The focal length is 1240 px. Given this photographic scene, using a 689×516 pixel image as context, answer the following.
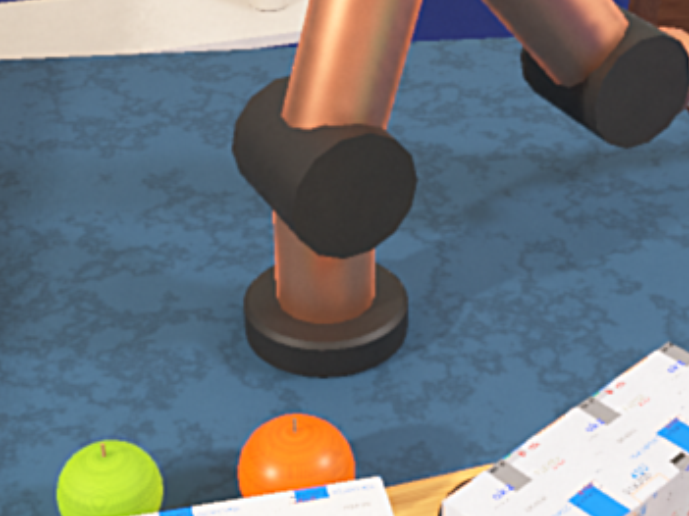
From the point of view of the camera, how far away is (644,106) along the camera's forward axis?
3.364 ft

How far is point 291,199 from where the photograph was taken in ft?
2.843

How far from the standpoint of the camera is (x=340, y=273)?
93.7 centimetres

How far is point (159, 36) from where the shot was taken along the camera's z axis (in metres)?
1.654

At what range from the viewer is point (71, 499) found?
0.788 m

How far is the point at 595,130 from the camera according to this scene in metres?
1.022

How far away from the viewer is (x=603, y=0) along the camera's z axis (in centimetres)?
97.1
